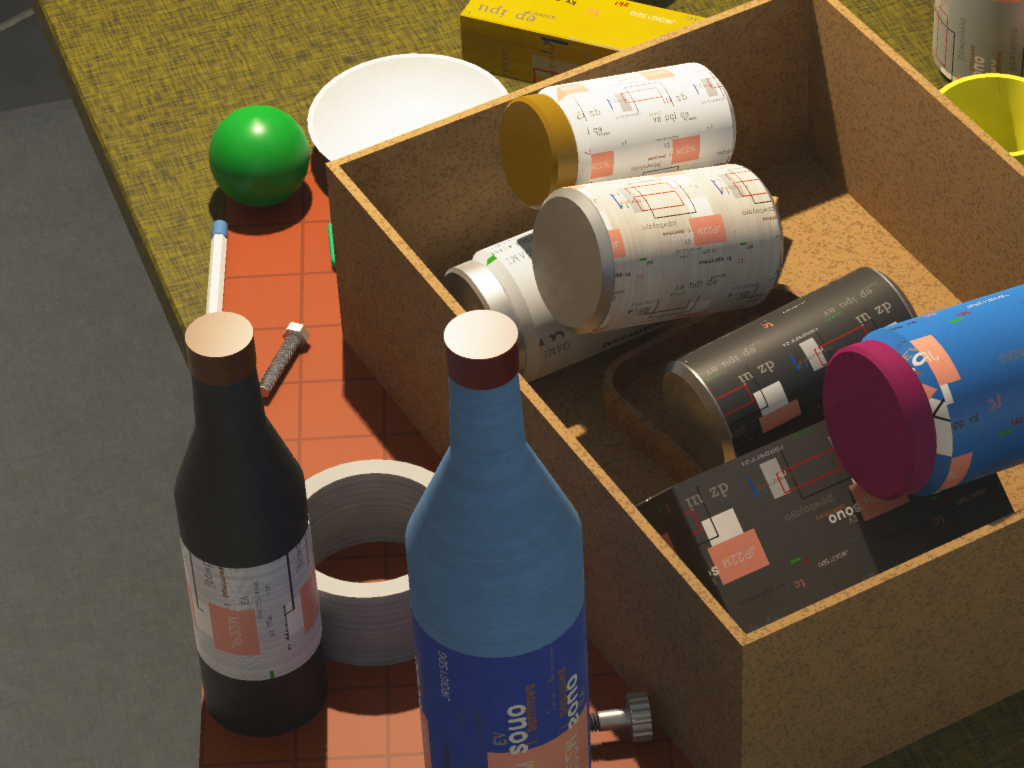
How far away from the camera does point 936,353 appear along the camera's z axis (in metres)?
1.541

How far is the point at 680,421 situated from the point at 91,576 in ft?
4.109

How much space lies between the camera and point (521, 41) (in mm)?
1972

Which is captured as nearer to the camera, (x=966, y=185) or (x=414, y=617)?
(x=414, y=617)

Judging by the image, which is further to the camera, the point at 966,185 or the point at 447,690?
the point at 966,185

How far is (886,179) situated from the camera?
6.072 feet

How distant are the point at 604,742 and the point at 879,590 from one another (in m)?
0.171

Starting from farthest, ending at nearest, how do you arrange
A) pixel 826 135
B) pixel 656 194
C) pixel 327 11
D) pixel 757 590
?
pixel 327 11
pixel 826 135
pixel 656 194
pixel 757 590

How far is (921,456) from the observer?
1534 millimetres

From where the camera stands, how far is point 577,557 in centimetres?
144.2

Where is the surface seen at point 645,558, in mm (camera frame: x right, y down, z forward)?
(61, 80, 1552)

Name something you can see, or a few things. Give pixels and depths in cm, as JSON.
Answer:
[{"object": "bottle", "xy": [247, 544], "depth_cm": 153.3}]

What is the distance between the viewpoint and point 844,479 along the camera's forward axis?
1.599 metres

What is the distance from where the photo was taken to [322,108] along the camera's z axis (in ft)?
6.378

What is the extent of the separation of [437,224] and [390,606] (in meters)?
0.267

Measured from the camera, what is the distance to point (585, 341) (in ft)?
5.790

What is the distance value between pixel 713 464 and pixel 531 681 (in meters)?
0.263

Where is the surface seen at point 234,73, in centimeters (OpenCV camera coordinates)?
(-16.4, -18.4, 200.9)
